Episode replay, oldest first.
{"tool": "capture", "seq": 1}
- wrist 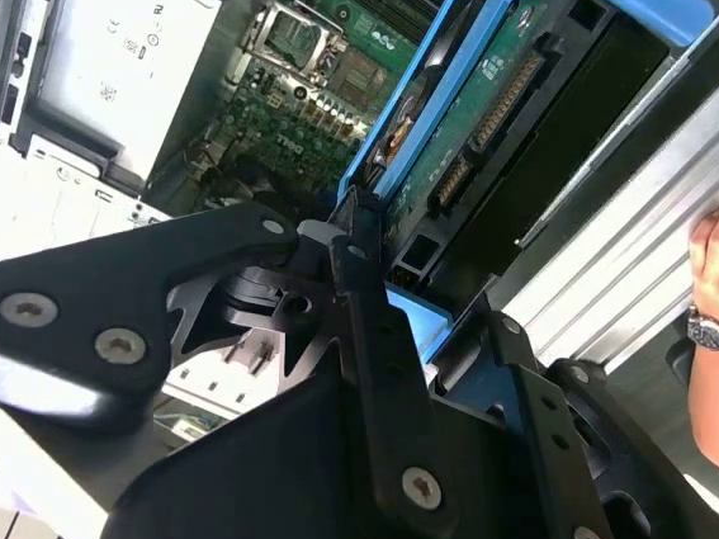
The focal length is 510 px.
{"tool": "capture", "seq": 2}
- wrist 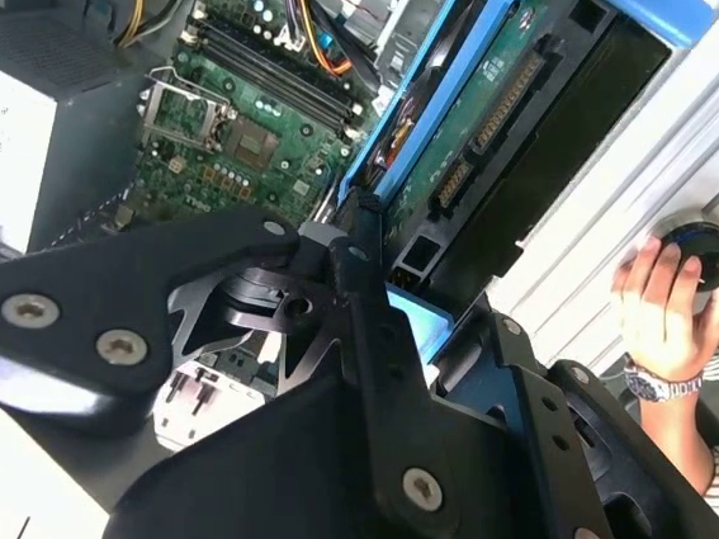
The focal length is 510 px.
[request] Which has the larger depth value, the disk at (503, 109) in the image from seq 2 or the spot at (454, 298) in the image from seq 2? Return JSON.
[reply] {"estimate": "spot at (454, 298) in the image from seq 2"}
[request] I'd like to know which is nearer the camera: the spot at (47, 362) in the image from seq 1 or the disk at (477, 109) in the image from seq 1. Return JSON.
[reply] {"estimate": "spot at (47, 362) in the image from seq 1"}
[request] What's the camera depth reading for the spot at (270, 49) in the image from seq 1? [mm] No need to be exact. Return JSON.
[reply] {"estimate_mm": 415}
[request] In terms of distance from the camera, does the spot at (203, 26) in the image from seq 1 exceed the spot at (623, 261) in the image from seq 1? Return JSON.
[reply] {"estimate": false}
